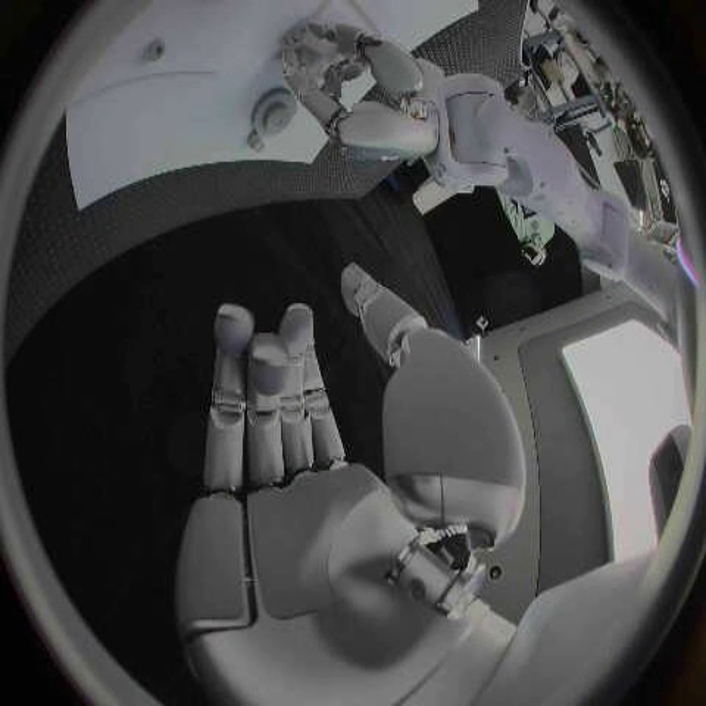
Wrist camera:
How far does the spot at (328, 174) lie from the point of view of this shot? A rough figure will do.
~16 inches
How far does the spot at (297, 181) lie from the point of view of this shot? A rough figure will do.
~14 inches
How far does the spot at (308, 169) lie from the point of view of this shot? A rough figure will do.
~14 inches
How far does the spot at (241, 169) lie from the point of view of this shot? A rough figure will do.
~9 inches
How far does the spot at (506, 290) lie from the point of view of this shot? A rough figure will do.
~93 inches
How far does the spot at (283, 171) lie from the point of view of this shot? A rough figure will do.
~12 inches
How far from the camera would you say the spot at (225, 181) is? A rough figure will do.
~9 inches
Between the spot at (297, 181) and the spot at (506, 290), how far is it? A rough figure will do.
~126 inches
